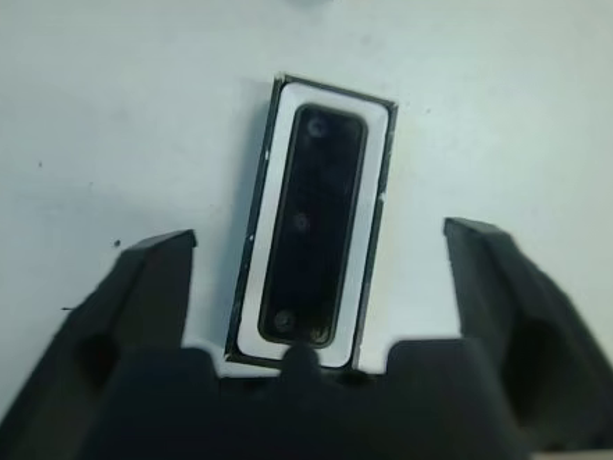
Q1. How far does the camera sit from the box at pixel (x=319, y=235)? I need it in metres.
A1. about 0.154 meters

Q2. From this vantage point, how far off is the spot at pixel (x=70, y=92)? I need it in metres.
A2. about 0.162 meters

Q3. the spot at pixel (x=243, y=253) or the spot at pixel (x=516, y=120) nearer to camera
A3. the spot at pixel (x=243, y=253)

